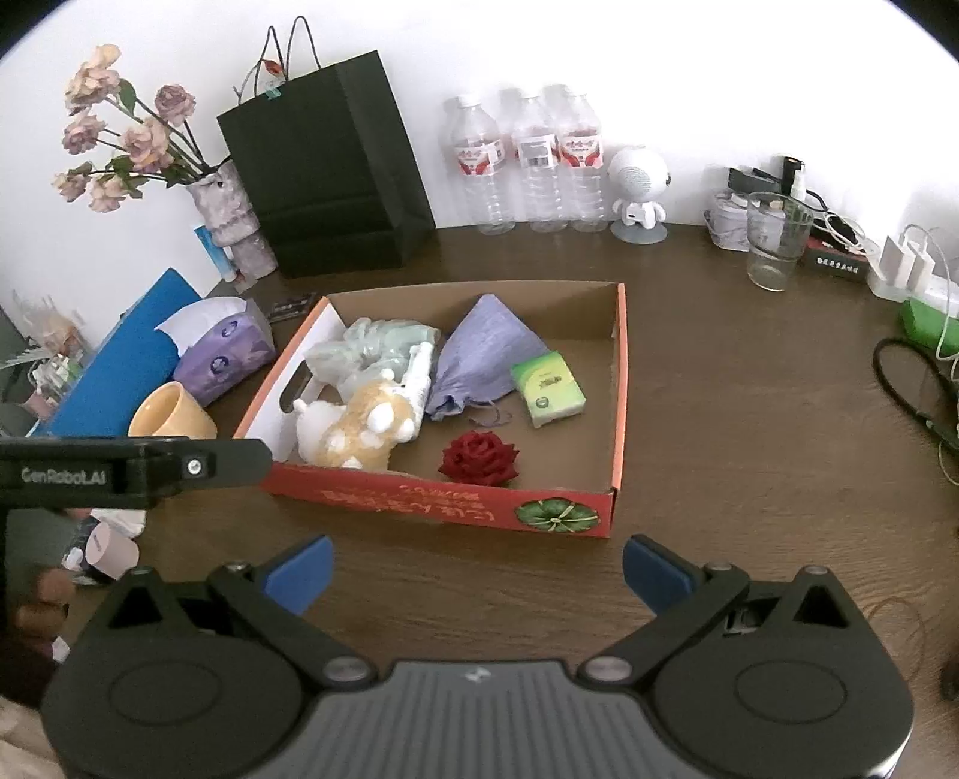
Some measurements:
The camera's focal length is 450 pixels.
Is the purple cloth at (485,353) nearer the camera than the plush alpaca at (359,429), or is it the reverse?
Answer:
The plush alpaca, it seems.
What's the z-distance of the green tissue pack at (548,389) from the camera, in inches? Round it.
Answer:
About 15in from the camera.
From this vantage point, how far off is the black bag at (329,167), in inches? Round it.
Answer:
I'd estimate 20in.
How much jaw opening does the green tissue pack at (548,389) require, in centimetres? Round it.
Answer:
That'd be about 5cm.
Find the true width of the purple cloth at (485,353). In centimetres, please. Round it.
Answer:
8cm, roughly.
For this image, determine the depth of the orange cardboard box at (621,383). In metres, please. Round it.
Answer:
Roughly 0.32m from the viewpoint.
